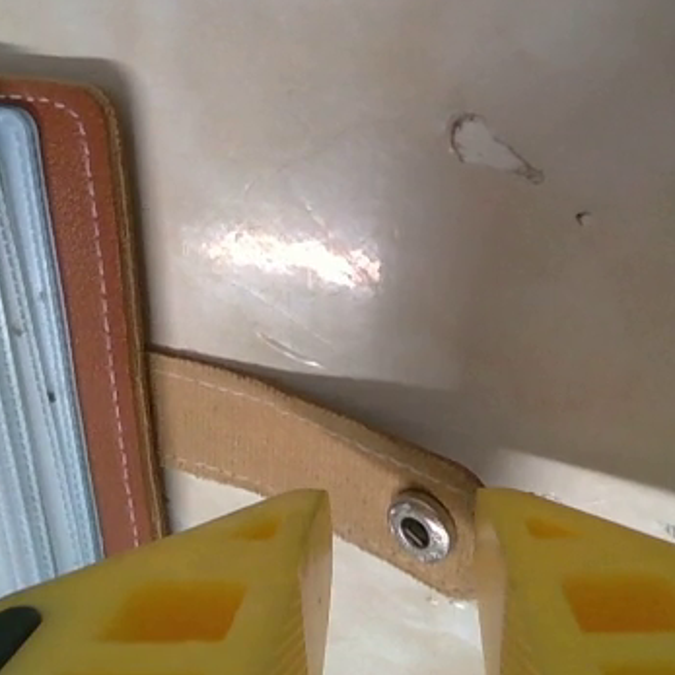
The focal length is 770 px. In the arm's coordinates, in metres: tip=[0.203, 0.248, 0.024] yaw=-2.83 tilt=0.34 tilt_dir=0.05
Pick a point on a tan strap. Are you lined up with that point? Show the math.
Tan strap: at (228, 426)
Spot straight below the gripper: (438, 450)
Offset right in the image ≈ -0.033 m
Offset up in the image ≈ -0.002 m
Image right, in the arm's axes = (cos(yaw), sin(yaw)) = (cos(-2.83), sin(-2.83)) = (-0.952, -0.307)
Image up, in the arm's axes = (-sin(yaw), cos(yaw)) = (0.307, -0.952)
Move = offset right × image right + offset up × image up = -0.033 × (-0.952, -0.307) + (-0.002) × (0.307, -0.952) = (0.031, 0.012) m
Goal = tip + move = (0.203, 0.248) + (0.031, 0.012) = (0.234, 0.260) m
Distance to move = √(0.031² + 0.012²) = 0.033 m
Lined up (within 0.02 m)? 0.033 ≥ 0.02, so no
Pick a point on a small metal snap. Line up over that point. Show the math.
Small metal snap: at (423, 528)
Spot straight below the gripper: (438, 450)
Offset right in the image ≈ -0.002 m
Offset up in the image ≈ -0.013 m
Image right, in the arm's axes = (cos(yaw), sin(yaw)) = (cos(-2.83), sin(-2.83)) = (-0.952, -0.307)
Image up, in the arm's axes = (-sin(yaw), cos(yaw)) = (0.307, -0.952)
Move = offset right × image right + offset up × image up = -0.002 × (-0.952, -0.307) + (-0.013) × (0.307, -0.952) = (-0.002, 0.013) m
Goal = tip + move = (0.203, 0.248) + (-0.002, 0.013) = (0.201, 0.261) m
Distance to move = √((-0.002)² + 0.013²) = 0.013 m
Lined up before moving (within 0.02 m)? 0.013 < 0.02, so yes
